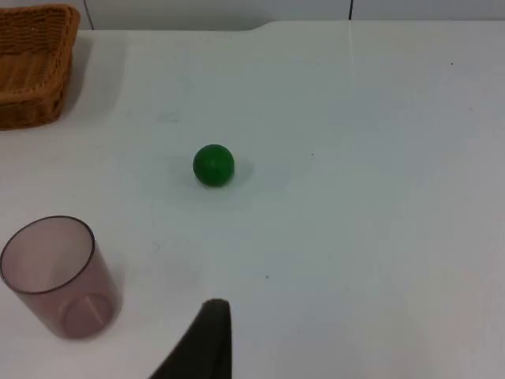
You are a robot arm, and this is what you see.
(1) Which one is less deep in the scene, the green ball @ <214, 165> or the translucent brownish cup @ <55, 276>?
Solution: the translucent brownish cup
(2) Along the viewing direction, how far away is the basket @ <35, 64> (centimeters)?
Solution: 67.8cm
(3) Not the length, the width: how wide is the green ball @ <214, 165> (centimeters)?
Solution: 4.5cm
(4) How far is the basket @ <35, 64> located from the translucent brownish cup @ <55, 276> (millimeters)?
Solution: 392mm
